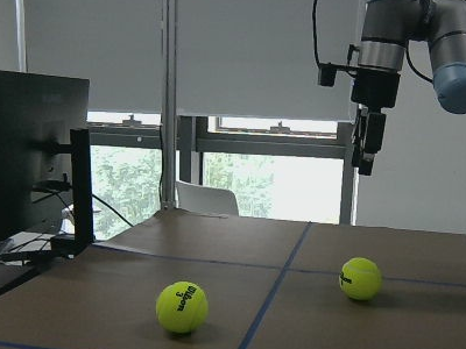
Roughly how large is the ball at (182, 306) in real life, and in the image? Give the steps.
True size ≈ 6.6 cm
Edge pixels: (182, 282), (182, 333)
Size in the image = 333 - 282 = 51 px
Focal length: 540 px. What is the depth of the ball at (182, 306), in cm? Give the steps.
Distance = focal length * true size / size in the image = 540 * 6.6 / 51 = 69.9 cm
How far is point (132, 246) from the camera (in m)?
1.055
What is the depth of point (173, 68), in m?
1.275
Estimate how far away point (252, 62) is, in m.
1.789
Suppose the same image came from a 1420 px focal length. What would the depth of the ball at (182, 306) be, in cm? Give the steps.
Distance = focal length * true size / size in the image = 1420 * 6.6 / 51 = 183.8 cm
